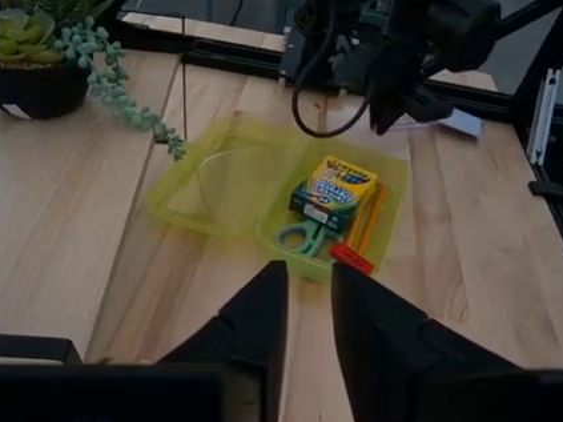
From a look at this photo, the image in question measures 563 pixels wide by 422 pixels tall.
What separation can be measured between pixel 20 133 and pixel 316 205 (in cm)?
30.4

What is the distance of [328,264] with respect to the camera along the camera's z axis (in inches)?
18.45

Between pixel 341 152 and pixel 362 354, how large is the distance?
540 millimetres

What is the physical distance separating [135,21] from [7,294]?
0.34m

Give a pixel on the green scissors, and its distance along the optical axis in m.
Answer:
(310, 238), 0.500 m

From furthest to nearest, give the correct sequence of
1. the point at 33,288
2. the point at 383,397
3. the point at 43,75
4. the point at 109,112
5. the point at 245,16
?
the point at 245,16 > the point at 109,112 > the point at 43,75 > the point at 33,288 > the point at 383,397

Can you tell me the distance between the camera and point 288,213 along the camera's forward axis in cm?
53.5

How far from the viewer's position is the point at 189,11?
295.5cm

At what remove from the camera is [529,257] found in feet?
1.77

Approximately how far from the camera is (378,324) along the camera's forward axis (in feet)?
0.24

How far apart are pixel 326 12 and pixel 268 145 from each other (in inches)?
8.88

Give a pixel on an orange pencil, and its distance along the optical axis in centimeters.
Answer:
[370, 221], 53.4 centimeters

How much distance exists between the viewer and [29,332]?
236mm

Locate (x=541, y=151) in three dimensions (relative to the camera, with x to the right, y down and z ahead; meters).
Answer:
(0.418, -0.097, 0.694)

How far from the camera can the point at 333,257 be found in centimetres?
48.4

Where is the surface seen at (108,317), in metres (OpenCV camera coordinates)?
(-0.167, 0.103, 0.411)

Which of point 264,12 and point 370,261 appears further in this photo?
point 264,12

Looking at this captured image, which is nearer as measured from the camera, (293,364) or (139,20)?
(293,364)

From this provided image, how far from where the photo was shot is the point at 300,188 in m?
0.52
